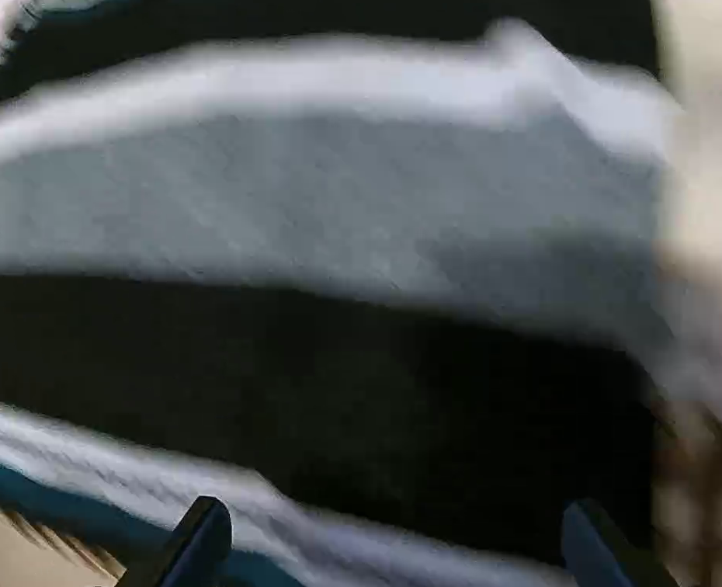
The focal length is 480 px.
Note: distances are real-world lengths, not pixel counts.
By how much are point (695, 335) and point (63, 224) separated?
27.2 cm

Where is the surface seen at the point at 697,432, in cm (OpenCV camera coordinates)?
(11.5, 4.4, 12.6)

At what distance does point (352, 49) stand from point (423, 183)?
0.227 feet

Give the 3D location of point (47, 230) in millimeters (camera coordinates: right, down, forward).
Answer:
(-158, -37, 201)

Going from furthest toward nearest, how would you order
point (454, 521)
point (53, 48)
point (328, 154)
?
point (53, 48) > point (328, 154) > point (454, 521)

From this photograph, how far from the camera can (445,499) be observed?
13.7 cm

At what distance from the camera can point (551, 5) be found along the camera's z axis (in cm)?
16.0

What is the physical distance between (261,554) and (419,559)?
0.06 meters

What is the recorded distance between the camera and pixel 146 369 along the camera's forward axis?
0.556 ft

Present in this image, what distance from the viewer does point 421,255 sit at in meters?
0.15

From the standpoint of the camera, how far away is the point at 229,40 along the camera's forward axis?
19.2 cm

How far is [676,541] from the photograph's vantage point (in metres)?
0.12

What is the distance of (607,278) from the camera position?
13.9cm

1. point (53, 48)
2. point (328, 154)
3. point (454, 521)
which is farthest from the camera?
point (53, 48)

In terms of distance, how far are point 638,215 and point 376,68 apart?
0.361 feet

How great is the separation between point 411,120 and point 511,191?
4.4 centimetres

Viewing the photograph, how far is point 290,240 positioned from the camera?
164 mm

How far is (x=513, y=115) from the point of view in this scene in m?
0.15

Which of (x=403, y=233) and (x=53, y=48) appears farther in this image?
(x=53, y=48)

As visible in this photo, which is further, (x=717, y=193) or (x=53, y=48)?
(x=53, y=48)

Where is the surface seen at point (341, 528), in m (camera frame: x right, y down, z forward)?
(-0.008, 0.076, 0.141)

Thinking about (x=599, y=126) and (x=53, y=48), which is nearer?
(x=599, y=126)

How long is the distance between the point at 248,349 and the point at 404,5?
15.3 centimetres
